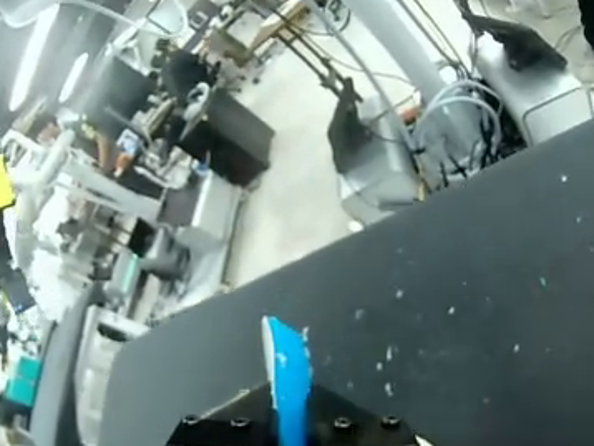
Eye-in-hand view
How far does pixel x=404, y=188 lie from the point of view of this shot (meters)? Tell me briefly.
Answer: 0.951 meters or so.
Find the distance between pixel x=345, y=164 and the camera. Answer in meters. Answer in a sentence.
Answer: Pixel x=345, y=164 sits about 1.026 meters away.
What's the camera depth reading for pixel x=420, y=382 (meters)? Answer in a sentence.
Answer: It's 0.166 meters away.
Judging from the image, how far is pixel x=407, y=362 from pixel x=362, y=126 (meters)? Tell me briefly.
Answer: approx 0.978 meters
